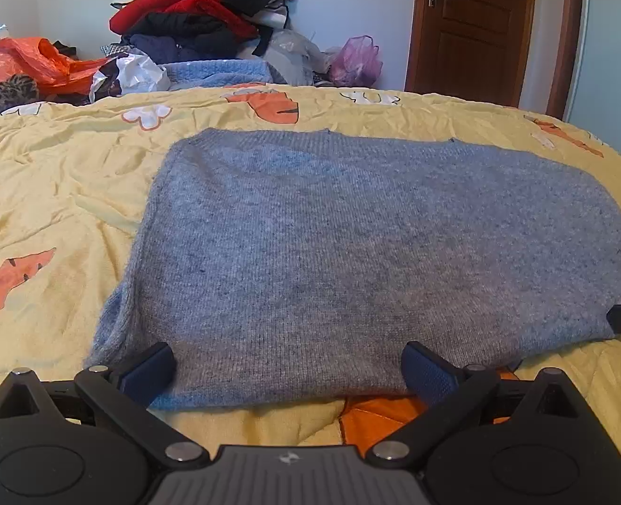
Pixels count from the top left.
- the grey-blue knitted sweater located at <339, 255> or the yellow bedspread located at <33, 193> farther away: The yellow bedspread
- lens-to-spot at <9, 415> distance: 6 centimetres
- the spot at <81, 243> vs the purple bag located at <356, 58> farther: The purple bag located at <356, 58>
- the spot at <69, 334> camera depth: 14 centimetres
- distance to the brown door located at <472, 19> minus distance to the spot at <255, 345>: 165 centimetres
- camera-to-spot at <86, 426> distance: 6 centimetres
